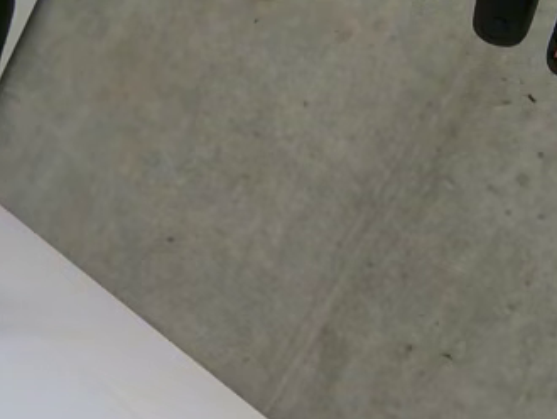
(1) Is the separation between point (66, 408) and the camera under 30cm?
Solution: No.
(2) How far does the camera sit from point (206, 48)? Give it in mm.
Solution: 812mm.
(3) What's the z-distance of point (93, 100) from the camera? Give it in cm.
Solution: Somewhere near 88.1cm.
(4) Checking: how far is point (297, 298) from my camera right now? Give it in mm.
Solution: 728mm from the camera.
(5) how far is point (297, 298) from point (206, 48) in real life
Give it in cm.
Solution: About 32.2cm.
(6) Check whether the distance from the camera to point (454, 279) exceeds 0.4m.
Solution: Yes.
